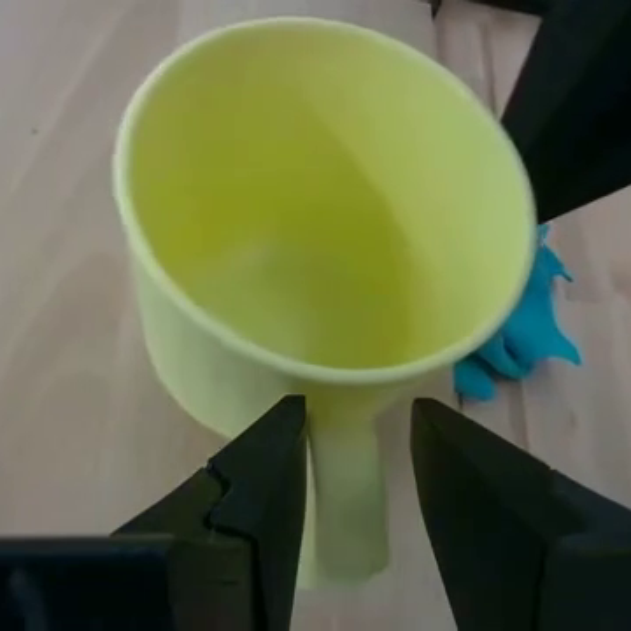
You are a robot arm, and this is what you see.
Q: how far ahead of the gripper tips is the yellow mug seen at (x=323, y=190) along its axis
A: 5.7 centimetres or so.
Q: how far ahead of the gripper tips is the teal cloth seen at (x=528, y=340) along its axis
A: 23.7 centimetres or so.
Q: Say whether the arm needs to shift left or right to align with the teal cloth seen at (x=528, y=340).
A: For the teal cloth seen at (x=528, y=340), it's right.
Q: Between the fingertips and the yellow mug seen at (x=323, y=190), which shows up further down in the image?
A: In the image, the fingertips appear further down.
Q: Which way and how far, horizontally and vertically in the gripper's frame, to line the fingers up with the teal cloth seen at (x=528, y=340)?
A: The gripper should go 12.7 centimetres to the right and 7.9 centimetres down.
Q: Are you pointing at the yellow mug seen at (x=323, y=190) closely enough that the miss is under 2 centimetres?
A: nope
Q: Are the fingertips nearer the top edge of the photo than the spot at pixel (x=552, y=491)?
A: Yep.
